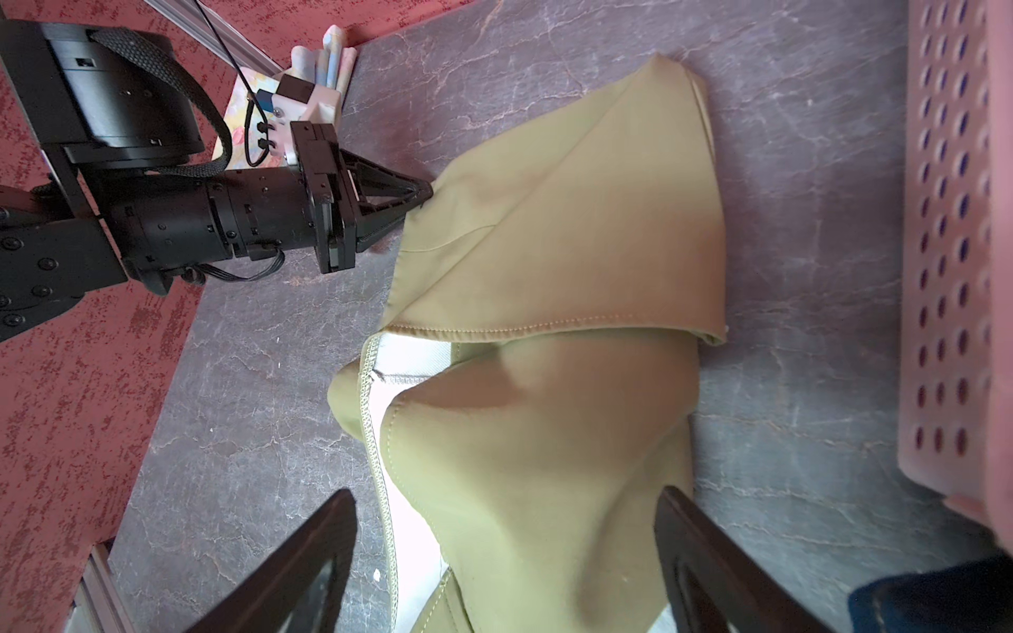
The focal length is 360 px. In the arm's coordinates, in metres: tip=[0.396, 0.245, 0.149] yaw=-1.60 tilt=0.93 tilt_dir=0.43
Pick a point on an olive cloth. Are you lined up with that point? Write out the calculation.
Olive cloth: at (589, 205)
Going straight down, the gripper lands at: (616, 470)
Gap right in the image ≈ 0.011 m, after correcting for the viewing angle (in raw pixels, the point is left of the landing spot)
Gap up in the image ≈ 0.135 m
Image right, in the arm's axes = (cos(yaw), sin(yaw)) = (cos(-1.60), sin(-1.60)) = (-0.029, -1.000)
Image up, in the arm's axes = (-sin(yaw), cos(yaw)) = (1.000, -0.029)
Move = gap right × image right + gap up × image up = 0.011 × (-0.029, -1.000) + 0.135 × (1.000, -0.029) = (0.135, -0.015) m
New position = tip + move = (0.396, 0.245) + (0.135, -0.015) = (0.531, 0.230) m
Distance to move = √(0.135² + (-0.015)²) = 0.136 m
Lined up (within 0.02 m)? 0.136 ≥ 0.02, so no
